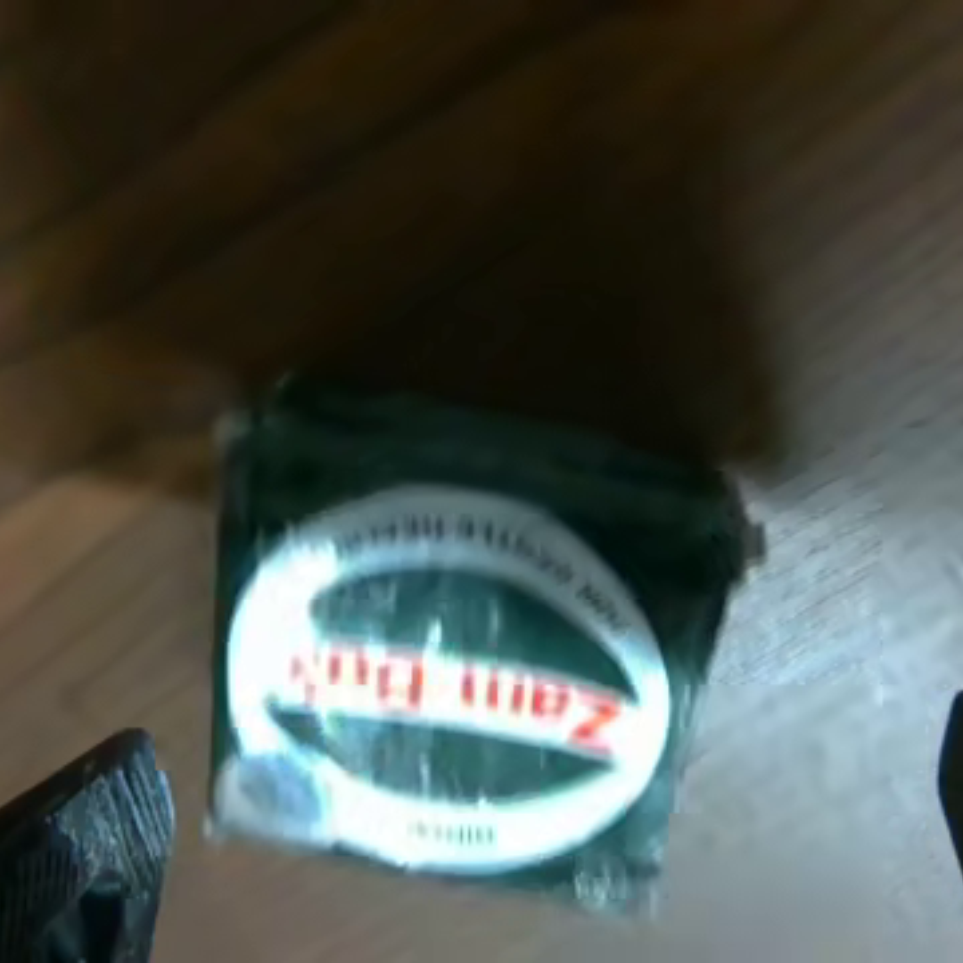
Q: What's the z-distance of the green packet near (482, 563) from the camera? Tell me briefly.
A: Estimated at 4 inches.
